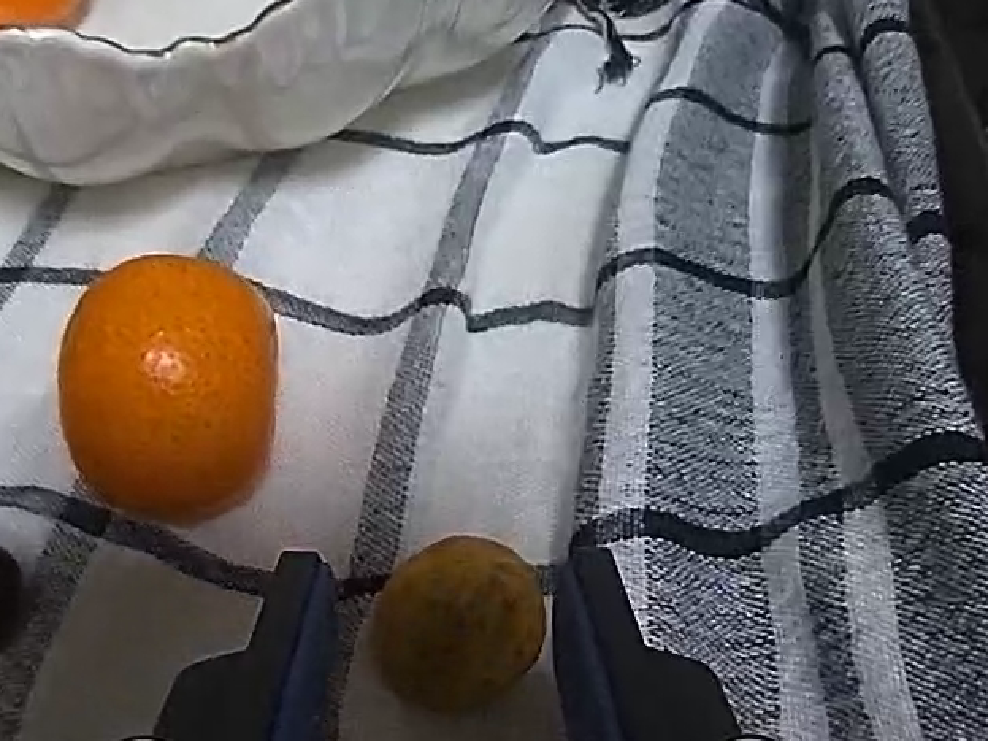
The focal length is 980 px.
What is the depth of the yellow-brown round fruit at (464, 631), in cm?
14.9
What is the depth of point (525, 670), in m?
0.139
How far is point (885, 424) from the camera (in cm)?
14.5
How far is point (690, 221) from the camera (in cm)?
21.1
